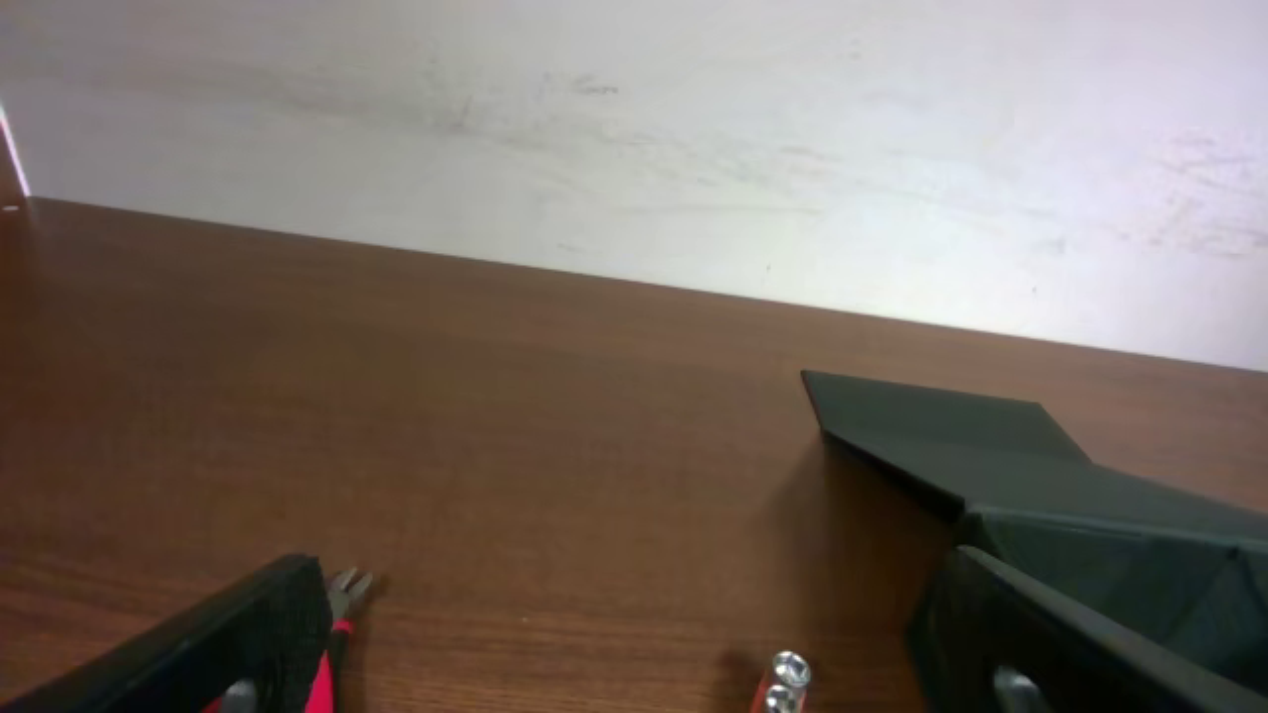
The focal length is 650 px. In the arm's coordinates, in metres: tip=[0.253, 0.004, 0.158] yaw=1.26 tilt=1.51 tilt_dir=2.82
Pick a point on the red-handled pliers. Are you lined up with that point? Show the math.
Red-handled pliers: pixel (345, 593)
Spot straight below the gripper: below the image
Offset right in the image ≈ -0.101 m
Offset up in the image ≈ 0.120 m
Image right, in the arm's axes = (cos(yaw), sin(yaw)) = (cos(1.26), sin(1.26)) = (0.306, 0.952)
Image up, in the arm's axes = (-sin(yaw), cos(yaw)) = (-0.952, 0.306)
Move = offset right · image right + offset up · image up = -0.101 · (0.306, 0.952) + 0.120 · (-0.952, 0.306) = (-0.145, -0.059) m
Target = tip + move = (0.253, 0.004) + (-0.145, -0.059) = (0.108, -0.055) m
Distance to move = √((-0.145)² + (-0.059)²) = 0.157 m
Lined up (within 0.02 m)? 0.157 ≥ 0.02, so no
